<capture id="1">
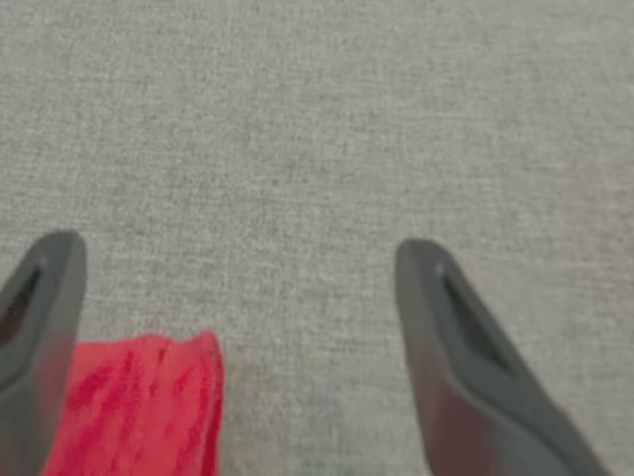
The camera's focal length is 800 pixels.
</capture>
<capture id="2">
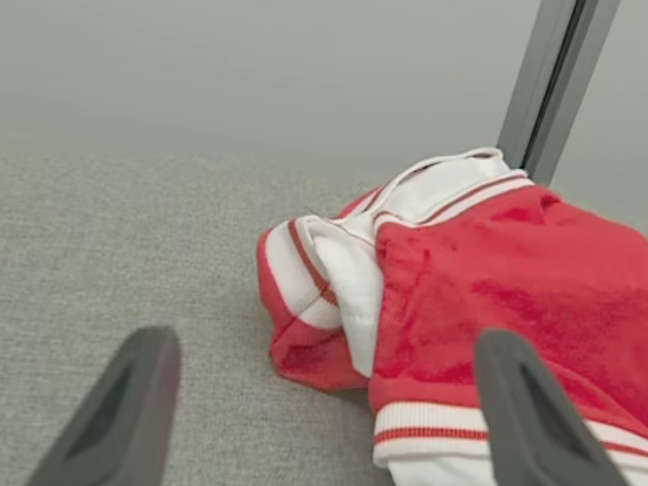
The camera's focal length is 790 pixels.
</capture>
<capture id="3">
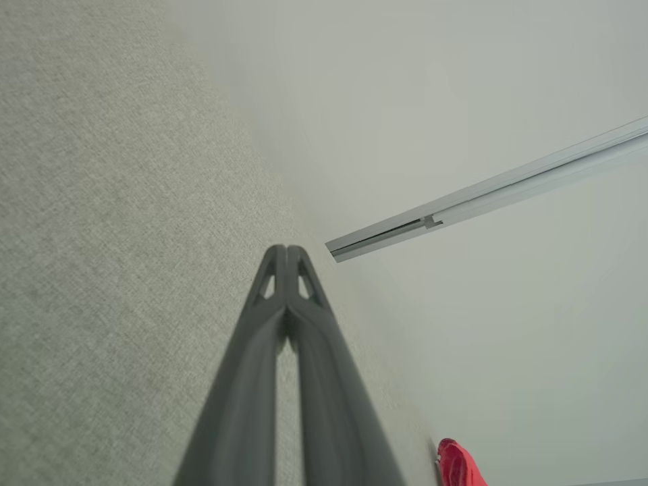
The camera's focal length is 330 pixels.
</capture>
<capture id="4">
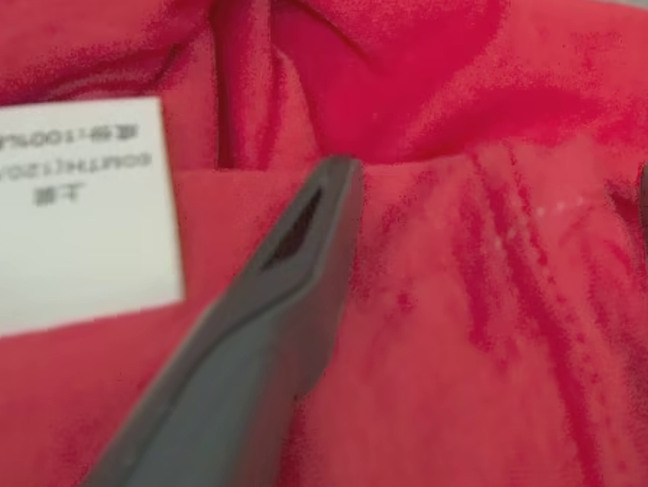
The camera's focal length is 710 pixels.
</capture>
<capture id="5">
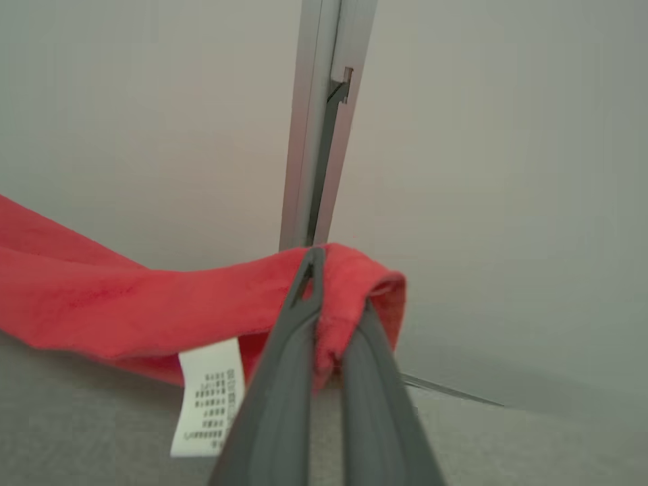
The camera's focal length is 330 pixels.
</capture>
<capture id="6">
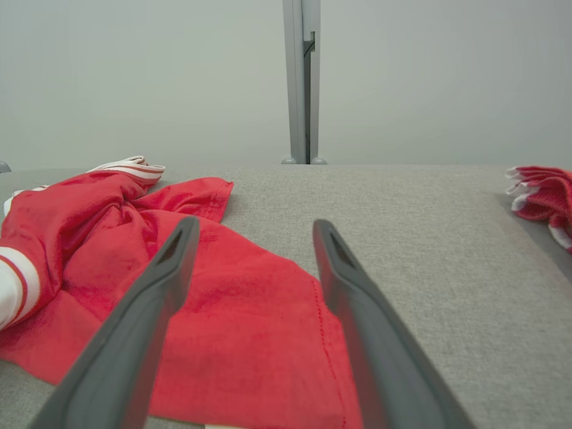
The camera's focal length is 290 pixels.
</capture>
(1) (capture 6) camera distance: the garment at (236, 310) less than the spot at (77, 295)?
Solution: Yes.
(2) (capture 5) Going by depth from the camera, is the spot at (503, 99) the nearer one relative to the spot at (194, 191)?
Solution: Yes.
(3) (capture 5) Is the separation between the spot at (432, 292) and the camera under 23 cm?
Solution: No.
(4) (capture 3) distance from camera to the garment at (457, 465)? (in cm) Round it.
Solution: 50 cm.
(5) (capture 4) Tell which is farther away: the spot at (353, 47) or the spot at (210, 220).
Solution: The spot at (353, 47).
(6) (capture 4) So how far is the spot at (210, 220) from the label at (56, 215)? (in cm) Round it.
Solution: 2 cm.
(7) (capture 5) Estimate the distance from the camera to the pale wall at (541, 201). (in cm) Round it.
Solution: 36 cm.
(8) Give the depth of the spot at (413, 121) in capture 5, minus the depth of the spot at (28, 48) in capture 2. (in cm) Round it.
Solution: -34 cm.
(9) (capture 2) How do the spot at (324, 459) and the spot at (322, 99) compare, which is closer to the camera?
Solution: The spot at (324, 459).
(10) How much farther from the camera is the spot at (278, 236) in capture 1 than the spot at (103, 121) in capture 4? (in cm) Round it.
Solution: 7 cm.
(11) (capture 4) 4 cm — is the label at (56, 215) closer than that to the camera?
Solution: No.
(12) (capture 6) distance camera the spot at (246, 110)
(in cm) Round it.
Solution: 65 cm.
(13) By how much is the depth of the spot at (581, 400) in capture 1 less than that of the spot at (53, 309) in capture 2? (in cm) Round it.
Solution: 11 cm.
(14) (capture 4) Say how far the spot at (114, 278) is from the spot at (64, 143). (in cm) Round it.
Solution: 2 cm.
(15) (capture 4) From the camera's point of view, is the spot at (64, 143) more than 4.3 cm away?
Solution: Yes.
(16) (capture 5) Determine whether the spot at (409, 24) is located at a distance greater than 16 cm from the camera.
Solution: Yes.
